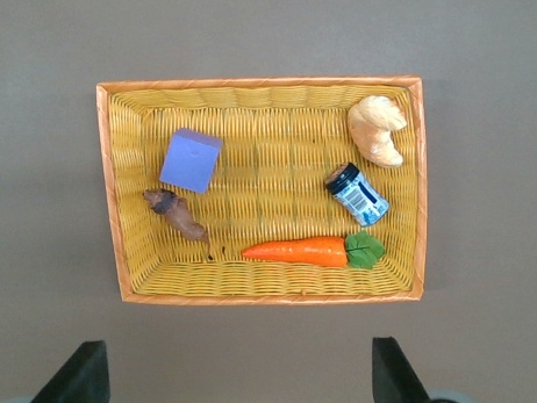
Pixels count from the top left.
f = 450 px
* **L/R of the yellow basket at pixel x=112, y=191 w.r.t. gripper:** Left
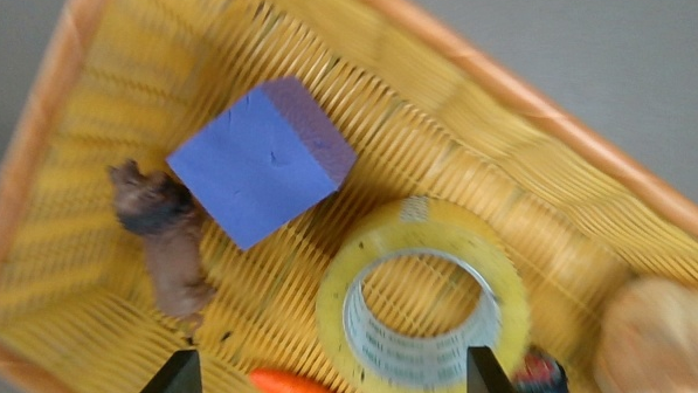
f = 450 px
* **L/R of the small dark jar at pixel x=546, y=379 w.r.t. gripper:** Right
